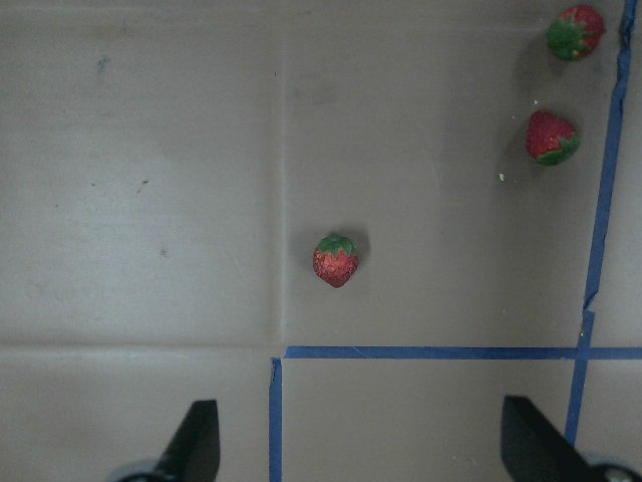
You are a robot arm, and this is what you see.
<question>Edge to edge, how wide is the red strawberry seen at [335, 260]? Tell me briefly.</question>
<answer>The red strawberry seen at [335, 260]: about 3.1 cm.</answer>
<question>From this vantage point, how far off is the red strawberry seen at [335, 260]? Tell me briefly.</question>
<answer>Maybe 31.5 cm.</answer>
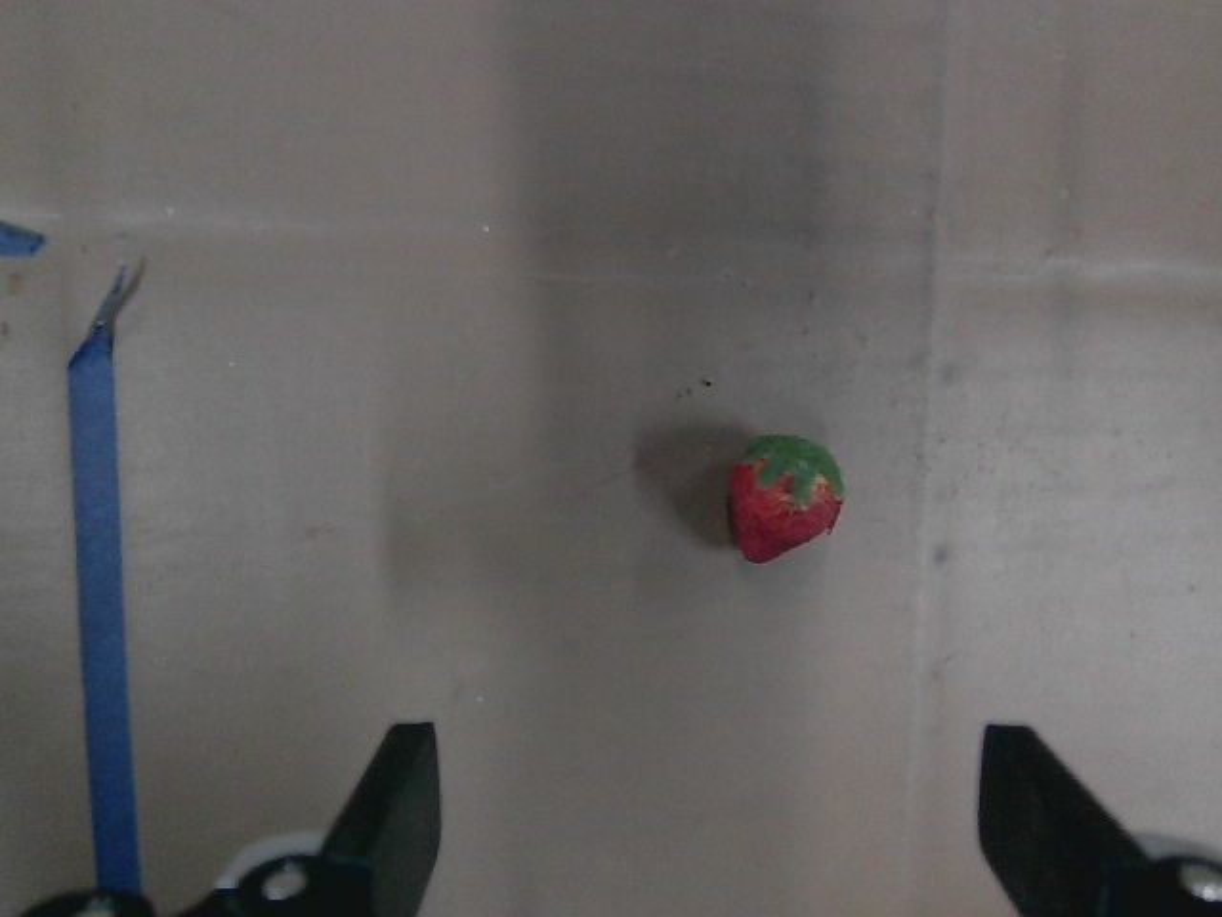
<question>From this vantage point, how far off is the red strawberry seen at [787, 488]? Tell me briefly.</question>
<answer>Maybe 23.4 cm.</answer>
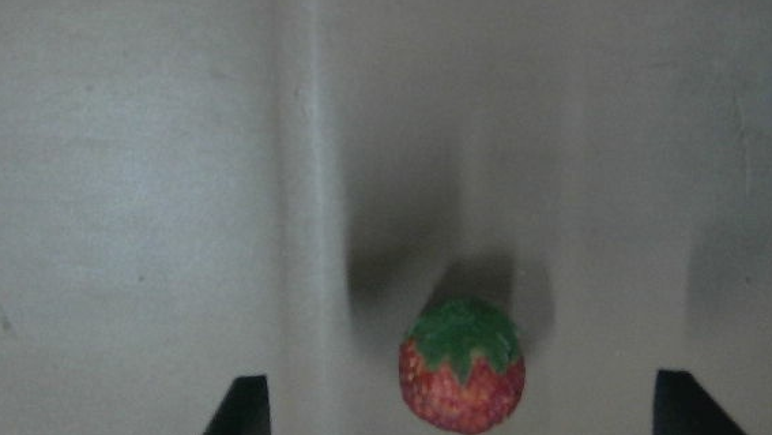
<question>From this vantage point, how far off is the red strawberry seen at [460, 360]? Tell me briefly.</question>
<answer>Maybe 15.0 cm.</answer>
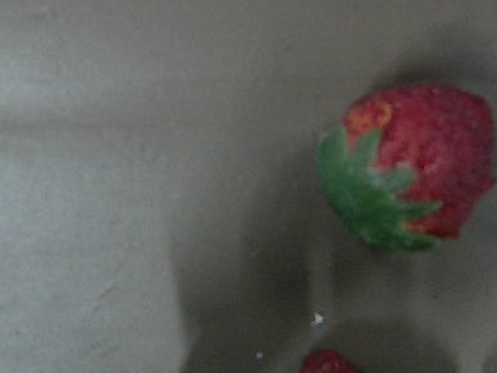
<question>From this vantage point, how far off is the red strawberry seen at [406, 161]? Tell me briefly.</question>
<answer>Maybe 10.5 cm.</answer>
